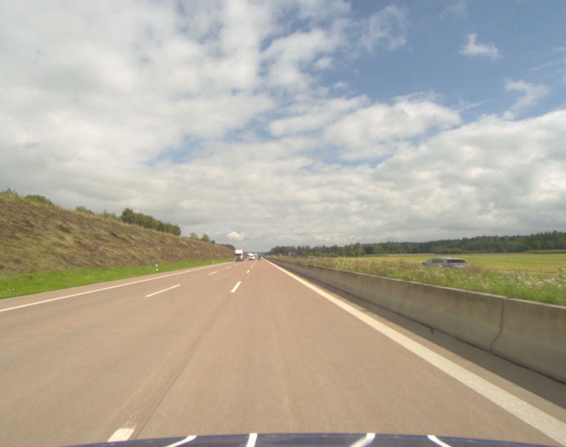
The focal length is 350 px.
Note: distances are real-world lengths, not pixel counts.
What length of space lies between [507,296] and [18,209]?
144ft

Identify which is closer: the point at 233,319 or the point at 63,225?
the point at 233,319

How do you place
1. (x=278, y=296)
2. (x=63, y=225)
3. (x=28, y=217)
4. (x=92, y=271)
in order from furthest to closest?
1. (x=63, y=225)
2. (x=28, y=217)
3. (x=92, y=271)
4. (x=278, y=296)

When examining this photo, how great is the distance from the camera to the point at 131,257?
153 feet

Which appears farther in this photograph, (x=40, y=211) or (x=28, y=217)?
(x=40, y=211)

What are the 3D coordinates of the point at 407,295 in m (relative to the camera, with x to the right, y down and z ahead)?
(2.93, 1.77, 8.51)

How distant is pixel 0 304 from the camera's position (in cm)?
1333

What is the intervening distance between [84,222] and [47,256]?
2255 centimetres

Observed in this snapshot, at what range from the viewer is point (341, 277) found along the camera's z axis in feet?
50.3

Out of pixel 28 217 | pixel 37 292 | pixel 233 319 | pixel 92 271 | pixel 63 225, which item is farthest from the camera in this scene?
pixel 63 225

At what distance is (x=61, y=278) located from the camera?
25.2 meters

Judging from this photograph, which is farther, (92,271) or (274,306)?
(92,271)

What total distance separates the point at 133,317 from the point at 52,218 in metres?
39.3

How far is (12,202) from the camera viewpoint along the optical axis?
36.6 m

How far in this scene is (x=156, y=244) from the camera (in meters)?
69.1

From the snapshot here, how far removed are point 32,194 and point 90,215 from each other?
8.63 meters

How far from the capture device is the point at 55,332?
7657mm

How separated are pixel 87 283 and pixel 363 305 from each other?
64.8ft

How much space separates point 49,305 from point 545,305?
14.8 m

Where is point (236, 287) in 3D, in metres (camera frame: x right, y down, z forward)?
(-2.53, 3.40, 17.96)

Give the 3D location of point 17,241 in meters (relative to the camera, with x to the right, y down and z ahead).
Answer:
(-22.21, 1.49, 27.08)

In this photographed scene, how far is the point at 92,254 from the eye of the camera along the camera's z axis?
36233 millimetres

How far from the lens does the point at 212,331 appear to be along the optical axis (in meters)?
7.56
